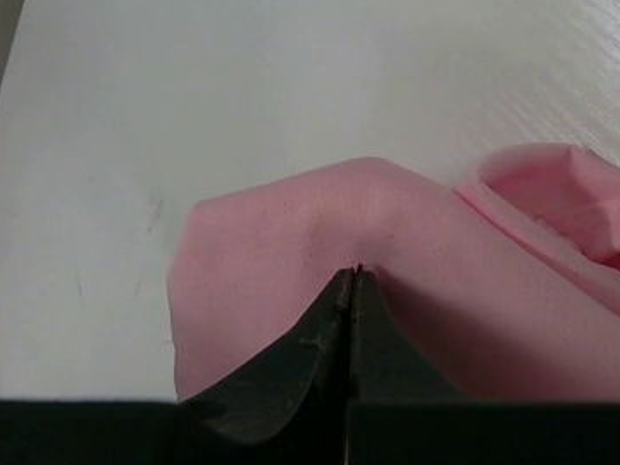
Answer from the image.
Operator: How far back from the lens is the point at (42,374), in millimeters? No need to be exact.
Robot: 429 mm
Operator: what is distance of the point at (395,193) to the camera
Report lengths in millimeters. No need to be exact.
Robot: 144 mm
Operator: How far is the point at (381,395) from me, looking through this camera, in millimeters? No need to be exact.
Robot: 81 mm
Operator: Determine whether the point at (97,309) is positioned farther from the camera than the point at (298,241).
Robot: Yep
